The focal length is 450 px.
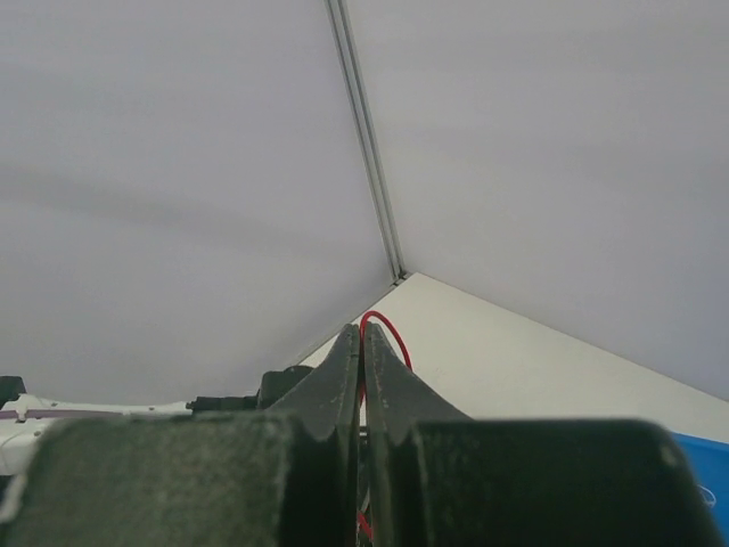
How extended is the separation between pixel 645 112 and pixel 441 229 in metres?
0.491

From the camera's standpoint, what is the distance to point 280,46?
2.657 feet

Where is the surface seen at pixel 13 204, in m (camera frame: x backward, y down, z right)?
(-0.633, -0.108, -0.508)

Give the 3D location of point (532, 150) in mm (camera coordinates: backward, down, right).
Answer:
(-731, -213, 275)

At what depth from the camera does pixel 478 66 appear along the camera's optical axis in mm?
718

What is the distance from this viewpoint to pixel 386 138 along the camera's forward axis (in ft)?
3.220

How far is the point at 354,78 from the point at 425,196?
291mm

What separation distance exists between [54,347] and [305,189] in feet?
1.776

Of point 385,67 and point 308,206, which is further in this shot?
point 308,206

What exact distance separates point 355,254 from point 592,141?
60.7cm

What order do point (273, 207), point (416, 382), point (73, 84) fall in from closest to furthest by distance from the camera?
point (416, 382) < point (73, 84) < point (273, 207)

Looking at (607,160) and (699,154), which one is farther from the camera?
(607,160)

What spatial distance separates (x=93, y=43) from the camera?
2.071 ft

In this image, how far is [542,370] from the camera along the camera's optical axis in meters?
0.843

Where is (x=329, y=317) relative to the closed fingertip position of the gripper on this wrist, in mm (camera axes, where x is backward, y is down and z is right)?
(-980, 78, -91)

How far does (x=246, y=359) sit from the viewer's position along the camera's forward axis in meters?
1.002

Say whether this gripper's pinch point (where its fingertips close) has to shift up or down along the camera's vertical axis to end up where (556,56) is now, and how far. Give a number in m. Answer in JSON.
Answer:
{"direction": "up", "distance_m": 0.333}

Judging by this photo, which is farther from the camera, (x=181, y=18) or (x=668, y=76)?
(x=181, y=18)

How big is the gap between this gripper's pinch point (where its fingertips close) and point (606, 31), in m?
0.611

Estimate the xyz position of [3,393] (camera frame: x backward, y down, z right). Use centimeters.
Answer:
(-43.6, 11.3, -35.8)

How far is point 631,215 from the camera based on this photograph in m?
0.666

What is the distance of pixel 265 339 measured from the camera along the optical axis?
1020mm

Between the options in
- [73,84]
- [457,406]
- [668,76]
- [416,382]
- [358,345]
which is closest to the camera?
[416,382]

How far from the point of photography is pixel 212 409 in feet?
1.582

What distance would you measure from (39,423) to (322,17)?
80.2 centimetres

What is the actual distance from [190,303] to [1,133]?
0.393 m

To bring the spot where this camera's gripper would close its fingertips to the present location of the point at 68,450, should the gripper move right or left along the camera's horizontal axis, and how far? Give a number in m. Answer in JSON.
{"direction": "left", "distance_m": 0.020}
